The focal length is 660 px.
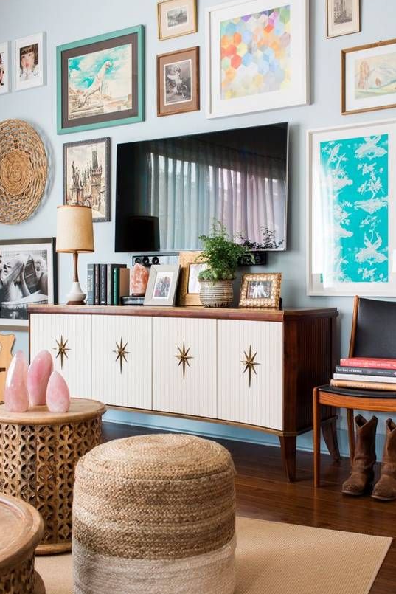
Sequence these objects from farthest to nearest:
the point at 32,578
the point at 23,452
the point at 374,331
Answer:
the point at 374,331
the point at 23,452
the point at 32,578

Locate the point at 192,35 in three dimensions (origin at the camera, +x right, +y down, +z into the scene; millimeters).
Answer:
(-30, -1527, 3858)

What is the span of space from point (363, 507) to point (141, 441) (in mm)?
1147

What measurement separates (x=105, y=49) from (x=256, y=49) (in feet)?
3.74

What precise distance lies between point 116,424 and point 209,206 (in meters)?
1.51

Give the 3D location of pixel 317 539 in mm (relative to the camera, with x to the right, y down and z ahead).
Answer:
(396, 805, 2209)

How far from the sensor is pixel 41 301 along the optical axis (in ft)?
15.1

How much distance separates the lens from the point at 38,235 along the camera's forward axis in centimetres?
464

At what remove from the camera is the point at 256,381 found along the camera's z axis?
302cm

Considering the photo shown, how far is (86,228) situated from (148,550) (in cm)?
254

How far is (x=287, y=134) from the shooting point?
343cm

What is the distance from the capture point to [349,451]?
3210 mm

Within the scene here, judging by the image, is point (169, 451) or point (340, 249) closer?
point (169, 451)

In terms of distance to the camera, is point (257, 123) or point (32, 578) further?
point (257, 123)

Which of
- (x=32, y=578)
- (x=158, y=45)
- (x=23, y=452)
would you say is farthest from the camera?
(x=158, y=45)

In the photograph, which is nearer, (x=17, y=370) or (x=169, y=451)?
(x=169, y=451)

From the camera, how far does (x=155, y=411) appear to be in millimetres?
3416

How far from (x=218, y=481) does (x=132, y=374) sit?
185 cm

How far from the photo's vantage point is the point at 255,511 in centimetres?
251

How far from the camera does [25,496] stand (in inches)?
83.4

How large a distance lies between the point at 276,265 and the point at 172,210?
71 cm

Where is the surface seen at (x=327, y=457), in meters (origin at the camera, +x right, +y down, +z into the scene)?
(0.65, 0.80, 3.31)

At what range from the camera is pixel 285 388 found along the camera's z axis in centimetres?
292
